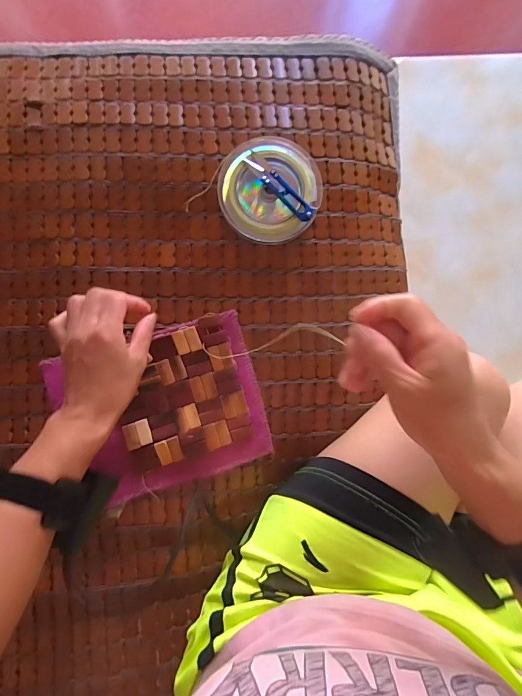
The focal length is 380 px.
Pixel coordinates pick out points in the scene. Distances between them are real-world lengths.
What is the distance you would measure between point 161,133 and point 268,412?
1.143 feet

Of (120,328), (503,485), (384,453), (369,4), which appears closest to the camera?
(503,485)

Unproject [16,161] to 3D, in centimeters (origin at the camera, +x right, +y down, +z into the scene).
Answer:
(-27.8, -21.3, 43.6)

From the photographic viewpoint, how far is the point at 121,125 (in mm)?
440

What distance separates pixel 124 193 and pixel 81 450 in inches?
11.41

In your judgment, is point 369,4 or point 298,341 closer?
point 298,341

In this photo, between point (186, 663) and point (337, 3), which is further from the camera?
point (337, 3)

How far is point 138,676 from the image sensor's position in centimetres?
43.7

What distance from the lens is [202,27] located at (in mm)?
845

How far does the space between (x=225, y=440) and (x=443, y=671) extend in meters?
0.266

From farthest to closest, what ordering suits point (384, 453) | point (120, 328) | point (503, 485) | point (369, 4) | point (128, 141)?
point (369, 4)
point (128, 141)
point (384, 453)
point (120, 328)
point (503, 485)

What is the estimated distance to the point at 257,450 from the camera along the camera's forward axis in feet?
1.458

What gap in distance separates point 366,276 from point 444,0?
1937mm

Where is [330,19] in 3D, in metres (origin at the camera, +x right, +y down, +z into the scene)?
(0.354, -1.665, 1.942)

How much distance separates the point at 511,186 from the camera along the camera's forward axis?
844mm

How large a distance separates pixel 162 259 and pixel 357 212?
0.239 m

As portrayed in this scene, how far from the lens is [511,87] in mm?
856

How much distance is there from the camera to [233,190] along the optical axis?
43.3 centimetres

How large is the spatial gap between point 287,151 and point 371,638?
47.6 cm

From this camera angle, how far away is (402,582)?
1.206 feet

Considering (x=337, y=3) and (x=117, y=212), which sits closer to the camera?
(x=117, y=212)

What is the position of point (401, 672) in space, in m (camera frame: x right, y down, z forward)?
(0.091, 0.211, 0.248)

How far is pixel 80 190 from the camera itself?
1.427ft
